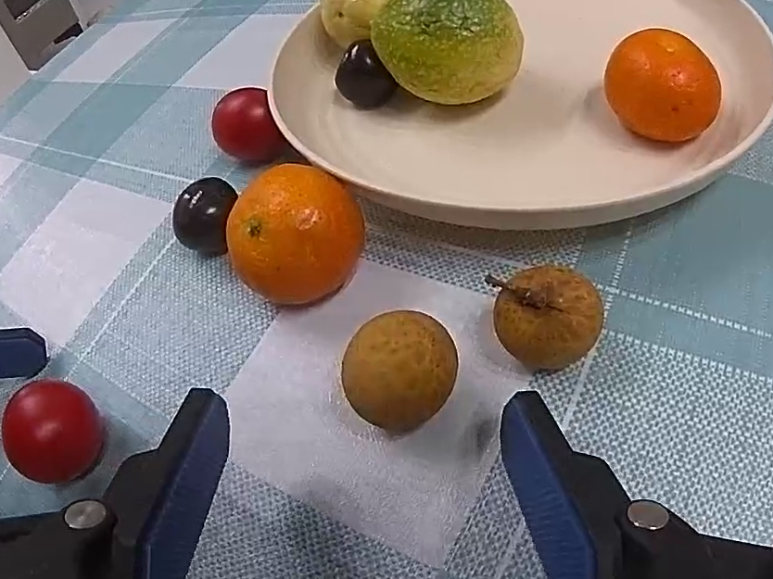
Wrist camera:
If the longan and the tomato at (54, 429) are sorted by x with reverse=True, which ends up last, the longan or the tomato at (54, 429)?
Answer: The tomato.
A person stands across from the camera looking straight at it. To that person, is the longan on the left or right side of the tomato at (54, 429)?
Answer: Left.
